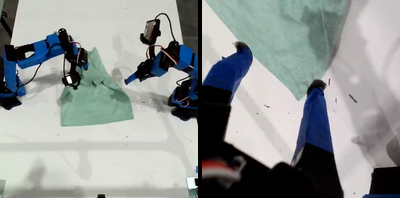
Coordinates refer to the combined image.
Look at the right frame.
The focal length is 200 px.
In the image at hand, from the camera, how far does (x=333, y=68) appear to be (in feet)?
0.901

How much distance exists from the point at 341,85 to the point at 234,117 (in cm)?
22.8

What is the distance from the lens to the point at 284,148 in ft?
1.215

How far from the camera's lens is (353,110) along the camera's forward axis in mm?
284

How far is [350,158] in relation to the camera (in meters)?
0.315

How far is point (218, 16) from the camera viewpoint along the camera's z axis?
0.327 meters

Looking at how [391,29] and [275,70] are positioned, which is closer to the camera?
[391,29]

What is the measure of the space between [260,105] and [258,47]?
0.330 ft

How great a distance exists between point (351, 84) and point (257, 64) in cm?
15.4

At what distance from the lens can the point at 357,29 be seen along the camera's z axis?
24.4cm

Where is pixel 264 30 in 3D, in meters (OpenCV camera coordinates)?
(-0.053, -0.100, 0.298)

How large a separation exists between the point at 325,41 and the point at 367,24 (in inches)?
2.16

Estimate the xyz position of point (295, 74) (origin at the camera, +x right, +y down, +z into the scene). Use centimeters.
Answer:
(-0.8, -3.8, 30.4)

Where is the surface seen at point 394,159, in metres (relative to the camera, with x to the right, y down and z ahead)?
(0.132, 0.085, 0.282)

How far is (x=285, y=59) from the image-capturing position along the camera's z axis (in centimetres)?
30.2

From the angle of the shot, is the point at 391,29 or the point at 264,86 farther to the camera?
the point at 264,86

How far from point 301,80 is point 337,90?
5.7 centimetres

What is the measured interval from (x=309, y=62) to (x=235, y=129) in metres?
0.221

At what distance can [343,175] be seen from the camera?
33.3 cm

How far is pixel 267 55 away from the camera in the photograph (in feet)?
1.025
